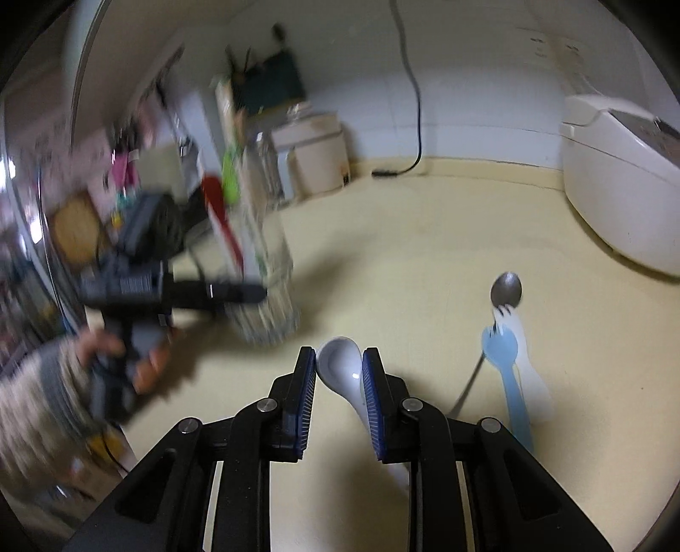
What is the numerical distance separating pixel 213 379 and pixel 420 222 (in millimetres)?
337

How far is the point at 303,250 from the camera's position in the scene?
0.375 m

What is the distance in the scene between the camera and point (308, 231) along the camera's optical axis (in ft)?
1.400

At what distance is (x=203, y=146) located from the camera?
0.643 metres

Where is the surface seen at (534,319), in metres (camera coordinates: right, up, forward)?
(0.173, -0.026, 0.179)

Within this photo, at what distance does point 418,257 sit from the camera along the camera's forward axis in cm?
29.5

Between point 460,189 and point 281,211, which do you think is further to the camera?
point 281,211

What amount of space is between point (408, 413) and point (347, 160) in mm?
636

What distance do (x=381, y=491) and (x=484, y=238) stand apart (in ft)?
1.009

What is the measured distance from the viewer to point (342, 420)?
0.525ft

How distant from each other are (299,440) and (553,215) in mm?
474

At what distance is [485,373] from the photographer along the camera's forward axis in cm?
15.9

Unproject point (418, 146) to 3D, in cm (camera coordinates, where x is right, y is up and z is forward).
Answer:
(18.7, 32.6, 51.0)

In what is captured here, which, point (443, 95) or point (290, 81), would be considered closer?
point (443, 95)

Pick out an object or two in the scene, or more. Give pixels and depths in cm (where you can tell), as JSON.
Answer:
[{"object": "counter", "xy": [404, 254], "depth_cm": 30.7}, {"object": "white spoon", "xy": [340, 366]}]

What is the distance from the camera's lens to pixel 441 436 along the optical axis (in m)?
0.061

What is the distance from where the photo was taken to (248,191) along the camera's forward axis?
19.4 centimetres

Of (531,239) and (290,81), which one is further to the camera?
(290,81)
